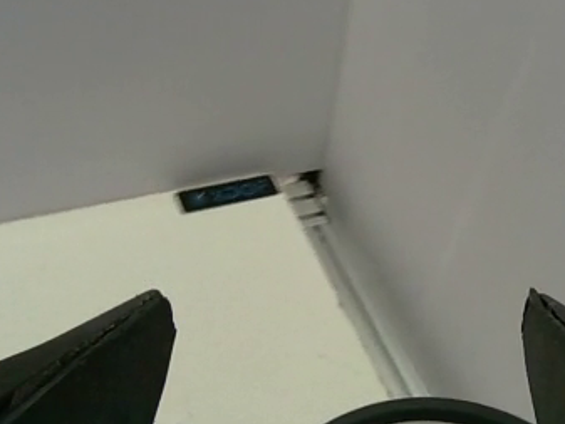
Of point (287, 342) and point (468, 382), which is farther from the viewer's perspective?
point (287, 342)

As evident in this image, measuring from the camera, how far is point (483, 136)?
46.8 centimetres

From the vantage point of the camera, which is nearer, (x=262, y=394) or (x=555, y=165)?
(x=555, y=165)

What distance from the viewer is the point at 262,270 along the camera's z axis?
2.188 feet

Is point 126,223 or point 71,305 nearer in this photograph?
point 71,305

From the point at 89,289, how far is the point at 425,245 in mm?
314

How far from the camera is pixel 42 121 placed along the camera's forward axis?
616 mm

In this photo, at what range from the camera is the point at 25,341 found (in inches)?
23.51

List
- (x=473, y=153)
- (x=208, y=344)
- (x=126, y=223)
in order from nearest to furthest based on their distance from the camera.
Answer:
(x=473, y=153) < (x=208, y=344) < (x=126, y=223)

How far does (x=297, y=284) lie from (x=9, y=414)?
1.885 feet

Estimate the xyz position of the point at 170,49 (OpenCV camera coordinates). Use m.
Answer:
(-0.097, -0.144, 0.606)

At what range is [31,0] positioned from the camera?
53.6 cm

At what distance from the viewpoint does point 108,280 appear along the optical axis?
0.65 m

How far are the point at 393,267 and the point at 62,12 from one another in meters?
0.37

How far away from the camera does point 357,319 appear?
0.64m

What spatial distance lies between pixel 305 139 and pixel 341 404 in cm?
30.6

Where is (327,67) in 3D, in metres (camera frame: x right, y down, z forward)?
(0.048, -0.148, 0.680)

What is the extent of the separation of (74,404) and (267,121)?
61.3cm

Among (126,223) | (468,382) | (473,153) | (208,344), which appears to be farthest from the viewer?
(126,223)

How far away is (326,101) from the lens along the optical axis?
713 mm

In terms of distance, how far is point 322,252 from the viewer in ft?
2.33

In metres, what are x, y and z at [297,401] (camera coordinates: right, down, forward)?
(0.014, 0.165, 0.570)

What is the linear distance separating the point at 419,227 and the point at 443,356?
0.12m
